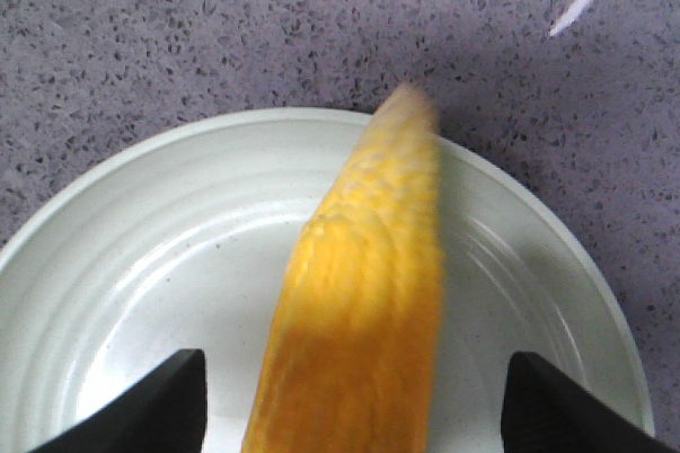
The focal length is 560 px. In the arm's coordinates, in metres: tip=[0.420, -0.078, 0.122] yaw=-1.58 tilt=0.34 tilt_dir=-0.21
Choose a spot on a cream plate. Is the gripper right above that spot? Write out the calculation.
Cream plate: pixel (156, 258)
Spot straight below the gripper: (357, 378)
Offset right in the image ≈ -0.058 m
Offset up in the image ≈ 0.025 m
Image right, in the arm's axes = (cos(yaw), sin(yaw)) = (cos(-1.58), sin(-1.58)) = (-0.009, -1.000)
Image up, in the arm's axes = (-sin(yaw), cos(yaw)) = (1.000, -0.009)
Move = offset right * image right + offset up * image up = -0.058 * (-0.009, -1.000) + 0.025 * (1.000, -0.009) = (0.026, 0.058) m
Goal = tip + move = (0.420, -0.078) + (0.026, 0.058) = (0.446, -0.020) m
Distance to move = sqrt(0.026^2 + 0.058^2) = 0.064 m
Lined up (within 0.02 m)? 0.064 >= 0.02, so no
